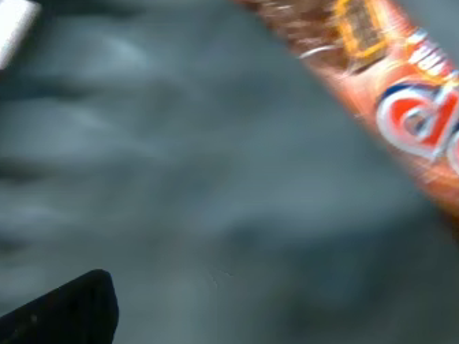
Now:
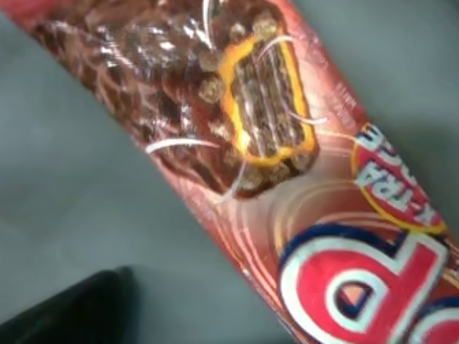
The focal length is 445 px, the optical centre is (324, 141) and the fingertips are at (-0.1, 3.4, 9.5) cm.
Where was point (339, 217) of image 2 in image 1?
[402, 81]
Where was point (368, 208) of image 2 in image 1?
[417, 75]
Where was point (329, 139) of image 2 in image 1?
[392, 40]
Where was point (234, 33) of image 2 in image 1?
out of view
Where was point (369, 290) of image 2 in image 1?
[423, 119]
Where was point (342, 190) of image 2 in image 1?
[402, 66]
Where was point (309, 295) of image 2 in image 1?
[392, 124]
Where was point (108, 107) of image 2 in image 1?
[283, 36]
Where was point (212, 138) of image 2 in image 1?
[334, 45]
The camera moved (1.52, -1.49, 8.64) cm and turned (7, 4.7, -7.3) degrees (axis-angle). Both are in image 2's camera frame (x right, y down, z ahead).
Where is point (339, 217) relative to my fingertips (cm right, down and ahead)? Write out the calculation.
Same point in image 1: (402, 81)
Lens distortion: small
Without the rotation = (402, 81) rotated by (-7, -4.7, 7.3) degrees = (368, 144)
Shift in y = 144 - 217 = -73 px
Pixels from centre = 144 - 141 = 3 px
Depth = (focal length · move down - pixels from centre · move ahead) / shift = (445 · (-1.49) - 3 · 8.64) / (-73) = (-663.05 - 25.92) / (-73) = -688.97 / (-73) = 9.4 cm
Right of the camera = (x - centre x) · depth / focal length = (339 - 324) · 9.4 / 445 = 0.3 cm
Down from the camera = (y - centre y) · depth / focal length = (217 - 141) · 9.4 / 445 = 1.6 cm
Offset = (right, down, depth) - fingertips = (0.3, 1.6, 9.4) - (-0.1, 3.4, 9.5) = (0.4, -1.8, -0.1) cm
Between the fingers? maybe
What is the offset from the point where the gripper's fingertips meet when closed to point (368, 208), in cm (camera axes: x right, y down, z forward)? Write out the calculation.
Same point in image 1: (417, 75)
Lens distortion: small
Without the rotation = (417, 75) rotated by (-7, -4.7, 7.3) degrees = (383, 140)
Shift in y = 140 - 208 = -68 px
Pixels from centre = 140 - 141 = -1 px
Depth = (focal length · move down - pixels from centre · move ahead) / shift = (445 · (-1.49) - (-1) · 8.64) / (-68) = (-663.05 - (-8.64)) / (-68) = -654.41 / (-68) = 9.6 cm
Right of the camera = (x - centre x) · depth / focal length = (368 - 324) · 9.6 / 445 = 0.9 cm
Down from the camera = (y - centre y) · depth / focal length = (208 - 141) · 9.6 / 445 = 1.4 cm
Offset = (right, down, depth) - fingertips = (0.9, 1.4, 9.6) - (-0.1, 3.4, 9.5) = (1.0, -2.0, 0.1) cm
Between the fingers? maybe
